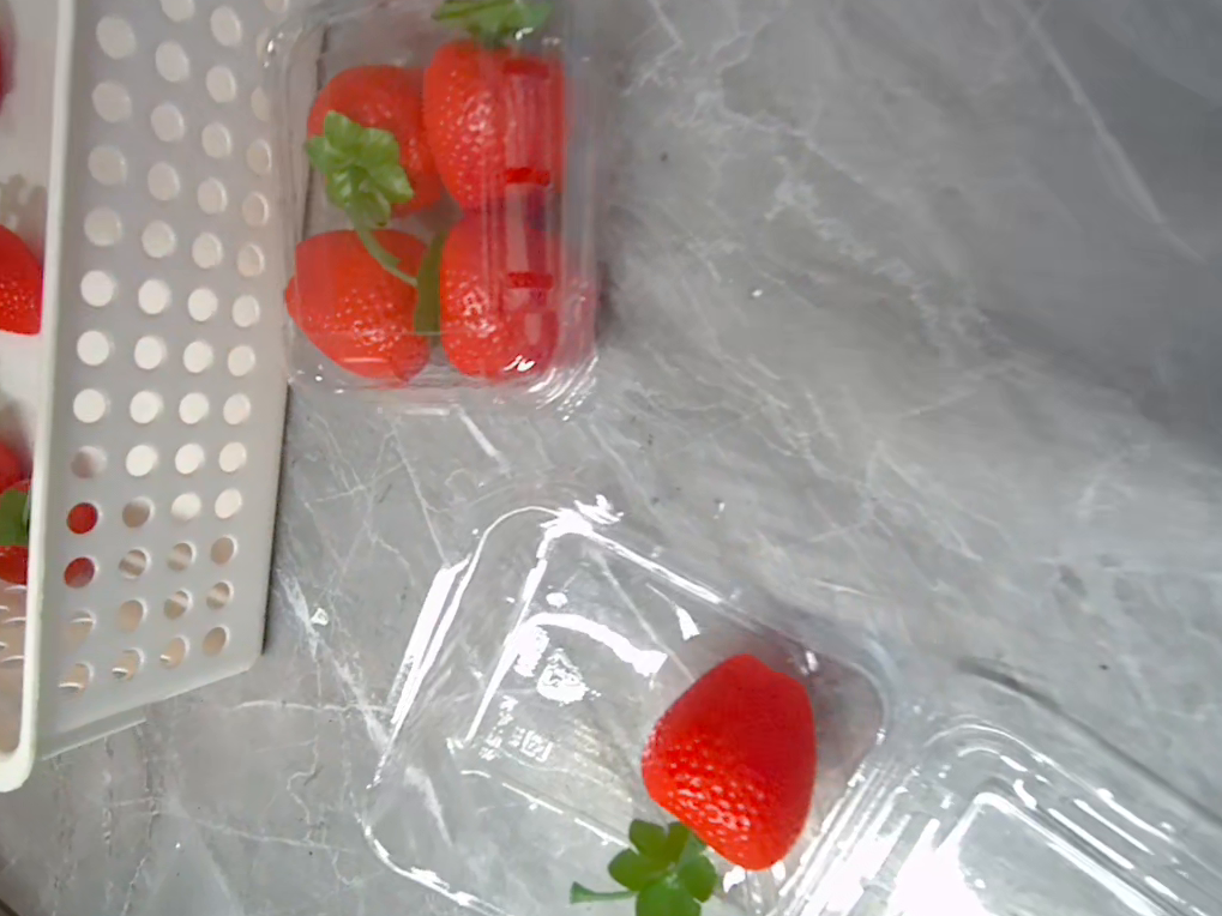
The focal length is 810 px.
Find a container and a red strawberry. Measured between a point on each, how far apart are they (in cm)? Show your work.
Container: at (491, 331), depth ≈ 19.6 cm
Red strawberry: at (729, 751), depth ≈ 17.9 cm
Offset in the image plane ≈ 10.6 cm
Depth offset = 19.6 - 17.9 = 1.7 cm
Straight-line distance = √(offset in the image plane² + depth offset²) = √(10.6² + 1.7²) = 10.7 cm
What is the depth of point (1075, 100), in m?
0.17
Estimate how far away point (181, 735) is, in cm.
32.0
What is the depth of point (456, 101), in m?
0.20
